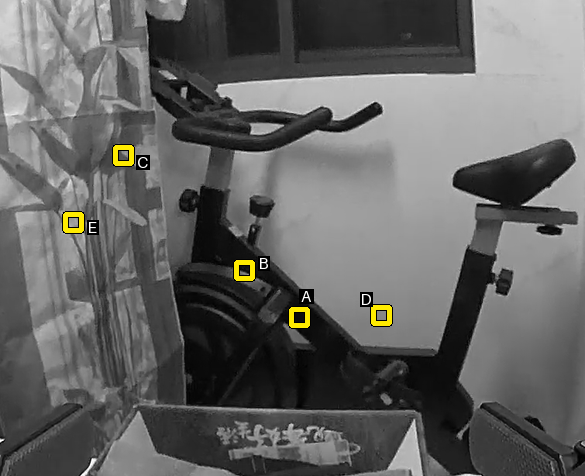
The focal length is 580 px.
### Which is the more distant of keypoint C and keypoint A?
keypoint A

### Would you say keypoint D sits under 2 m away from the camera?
Yes.

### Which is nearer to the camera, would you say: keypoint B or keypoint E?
keypoint E

